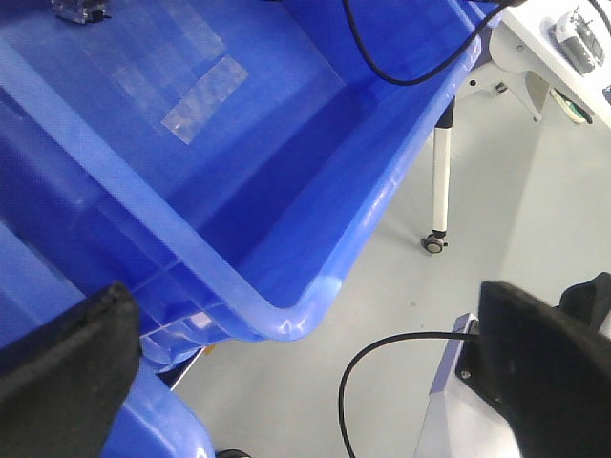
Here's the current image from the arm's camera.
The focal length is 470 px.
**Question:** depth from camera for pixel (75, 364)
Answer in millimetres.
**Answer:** 88

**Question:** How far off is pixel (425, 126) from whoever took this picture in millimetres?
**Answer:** 371

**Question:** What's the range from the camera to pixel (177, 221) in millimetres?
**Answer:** 201

